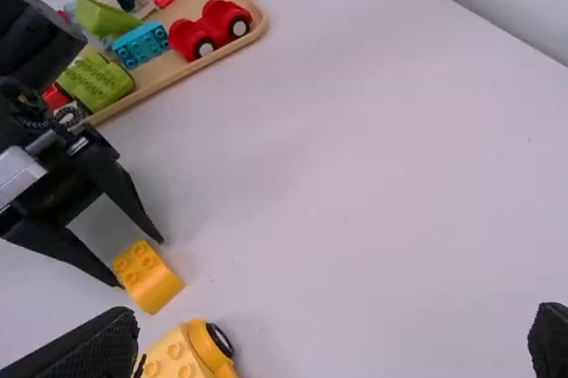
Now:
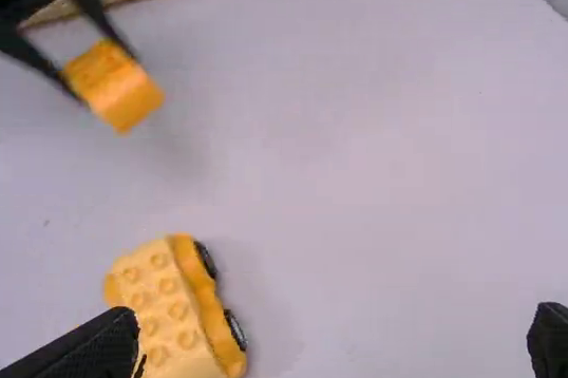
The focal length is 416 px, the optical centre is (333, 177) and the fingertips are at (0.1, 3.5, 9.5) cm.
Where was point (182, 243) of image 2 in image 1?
[195, 328]
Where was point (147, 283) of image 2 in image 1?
[167, 374]
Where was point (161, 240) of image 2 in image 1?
[175, 329]
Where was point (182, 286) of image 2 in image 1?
[199, 370]
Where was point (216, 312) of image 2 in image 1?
out of view
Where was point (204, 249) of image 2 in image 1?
[217, 330]
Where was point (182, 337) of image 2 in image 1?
out of view
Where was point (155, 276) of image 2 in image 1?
[174, 365]
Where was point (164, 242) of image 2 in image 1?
[178, 330]
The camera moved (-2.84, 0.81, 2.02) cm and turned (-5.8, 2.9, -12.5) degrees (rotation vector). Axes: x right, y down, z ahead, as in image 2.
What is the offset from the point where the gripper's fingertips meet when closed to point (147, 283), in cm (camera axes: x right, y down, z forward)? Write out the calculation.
In image 1: (167, 374)
Lens distortion: small
With the camera's turn undone = (167, 374) rotated by (5.8, -2.9, 12.5) degrees = (115, 287)
Shift in x = 115 - 147 = -32 px
Pixels from centre = 115 - 333 = -218 px
Depth = (focal length × move right - pixels from centre × move ahead) / shift = (416 × (-2.84) - (-218) × 2.02) / (-32) = (-1181.44 - (-440.36)) / (-32) = -741.08 / (-32) = 23.2 cm
Right of the camera ≈ -10.5 cm
Down from the camera ≈ 6.0 cm
From the fingertips = (right, down, depth) - fingertips = (-10.5, 6.0, 23.2) - (0.1, 3.5, 9.5) = (-10.6, 2.5, 13.7) cm
Between the fingers? no
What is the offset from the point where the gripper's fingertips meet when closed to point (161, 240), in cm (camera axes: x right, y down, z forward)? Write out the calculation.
In image 1: (175, 329)
Lens distortion: small
With the camera's turn undone = (175, 329) rotated by (5.8, -2.9, 12.5) degrees = (130, 247)
Shift in x = 130 - 161 = -31 px
Pixels from centre = 130 - 333 = -203 px
Depth = (focal length × move right - pixels from centre × move ahead) / shift = (416 × (-2.84) - (-203) × 2.02) / (-31) = (-1181.44 - (-410.06)) / (-31) = -771.38 / (-31) = 24.9 cm
Right of the camera ≈ -10.4 cm
Down from the camera ≈ 3.8 cm
From the fingertips = (right, down, depth) - fingertips = (-10.4, 3.8, 24.9) - (0.1, 3.5, 9.5) = (-10.5, 0.3, 15.4) cm
Between the fingers? no
